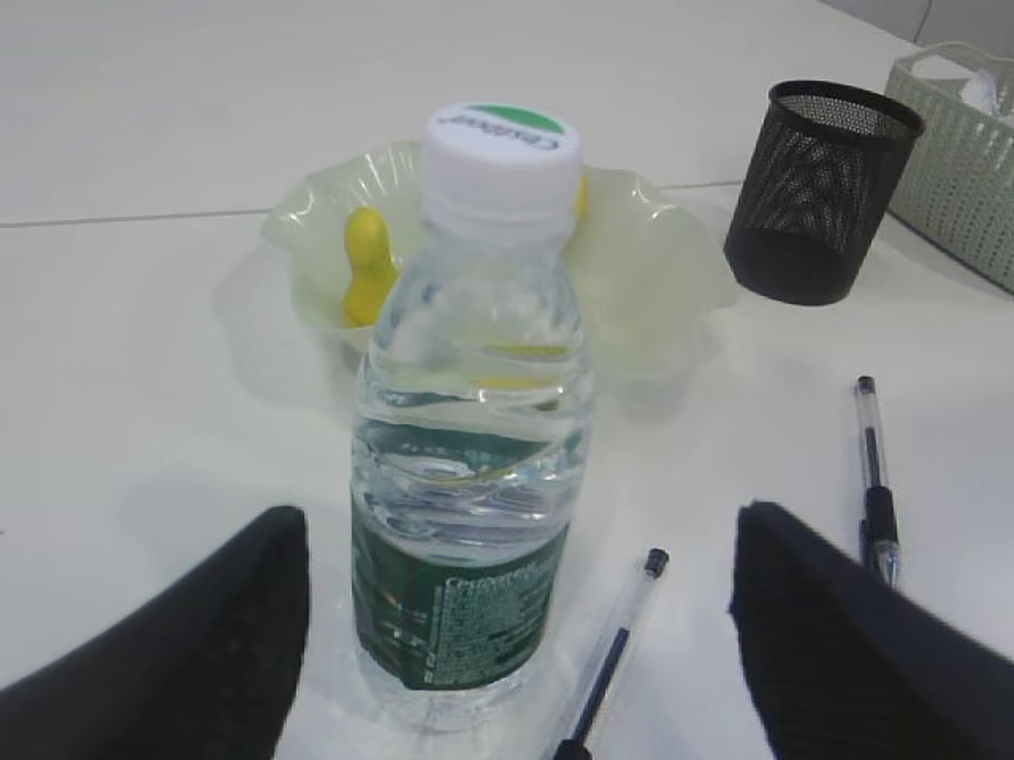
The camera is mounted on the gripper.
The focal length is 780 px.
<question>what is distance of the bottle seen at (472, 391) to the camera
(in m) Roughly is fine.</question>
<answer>0.16 m</answer>
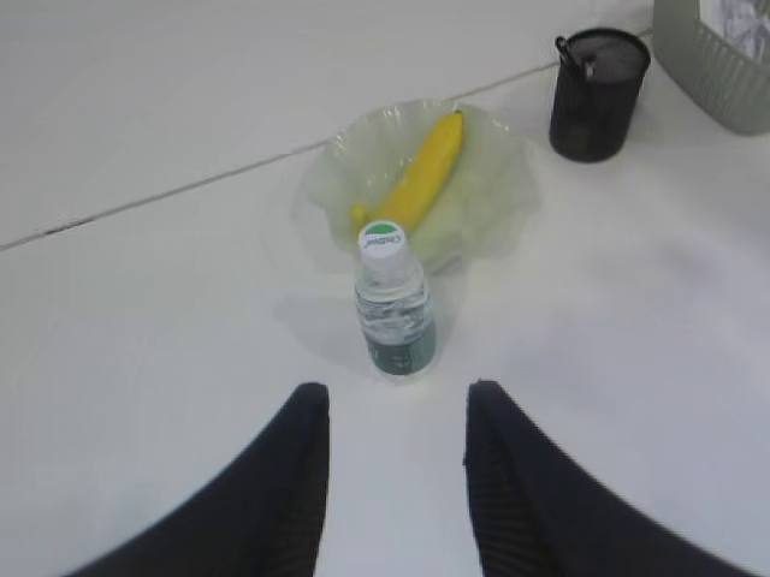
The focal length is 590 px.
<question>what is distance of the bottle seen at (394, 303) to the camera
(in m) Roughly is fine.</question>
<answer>0.41 m</answer>
